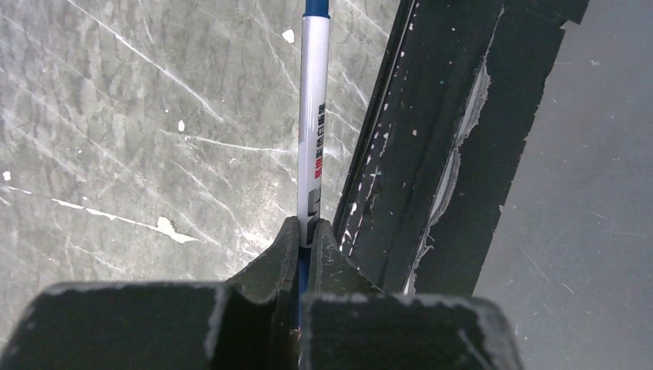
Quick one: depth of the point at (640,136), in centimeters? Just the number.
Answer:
25.9
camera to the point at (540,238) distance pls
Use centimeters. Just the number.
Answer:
26.7
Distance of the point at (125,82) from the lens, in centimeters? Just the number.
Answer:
24.9
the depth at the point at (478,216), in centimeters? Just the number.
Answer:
26.2
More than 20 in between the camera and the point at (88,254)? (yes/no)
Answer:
No.
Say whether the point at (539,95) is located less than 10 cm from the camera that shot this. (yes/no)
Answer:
No.
